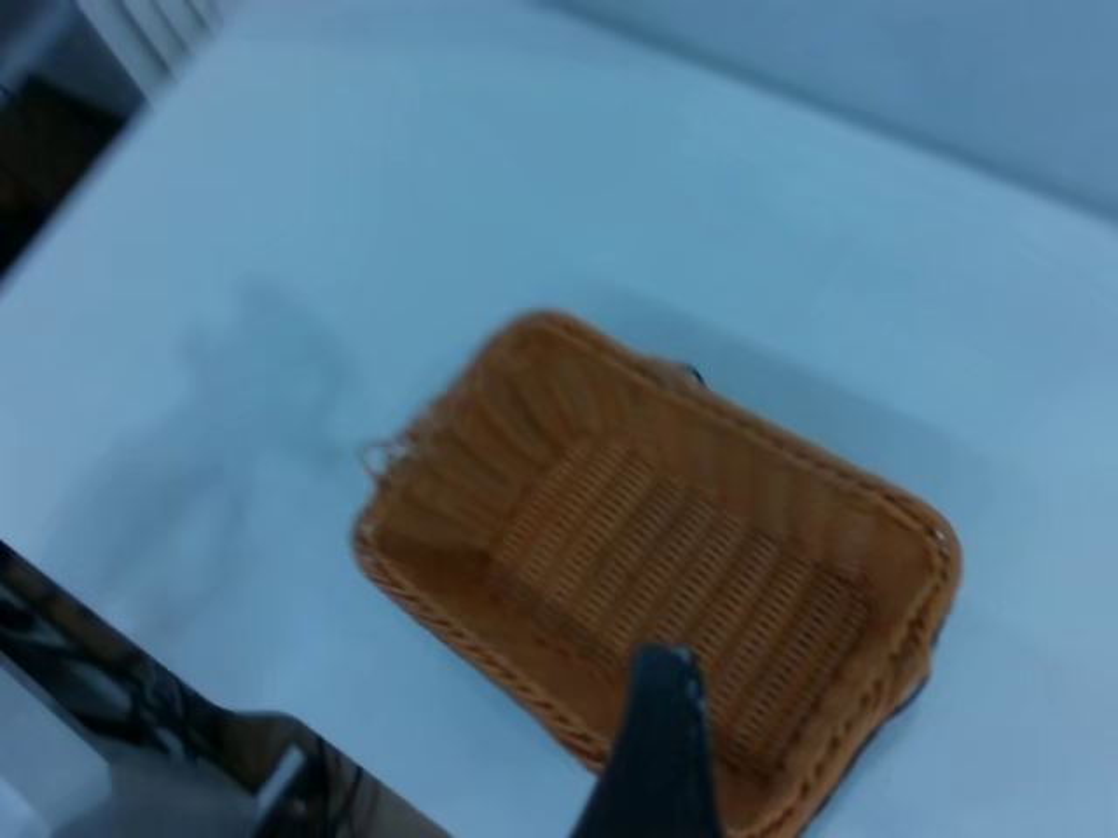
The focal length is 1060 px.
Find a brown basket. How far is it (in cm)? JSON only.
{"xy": [580, 507], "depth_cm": 69.8}
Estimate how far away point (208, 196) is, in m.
0.929
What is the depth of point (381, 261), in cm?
86.1
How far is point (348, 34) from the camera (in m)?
0.976
